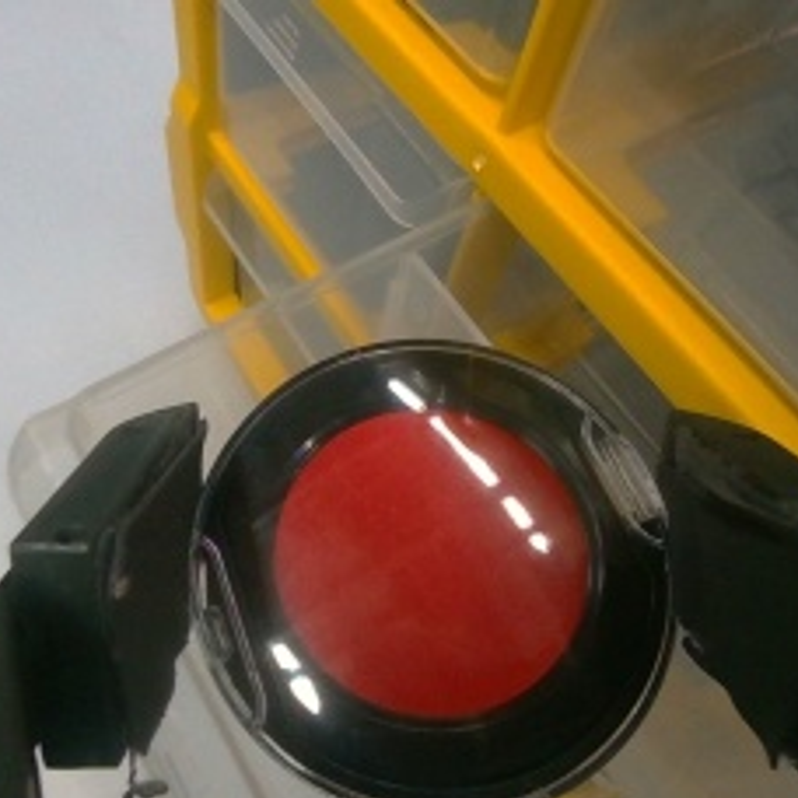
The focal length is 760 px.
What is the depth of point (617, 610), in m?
0.08
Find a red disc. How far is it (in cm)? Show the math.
Location: (432, 547)
Edges: (274, 567), (586, 567)
Span in the image = 586 - 274 = 312 px
Actual span ≈ 3.3 cm
Distance = focal length × actual span / span in the image = 760 × 3.3 / 312 = 8.0 cm
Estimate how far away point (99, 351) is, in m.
0.35
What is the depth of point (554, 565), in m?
0.08
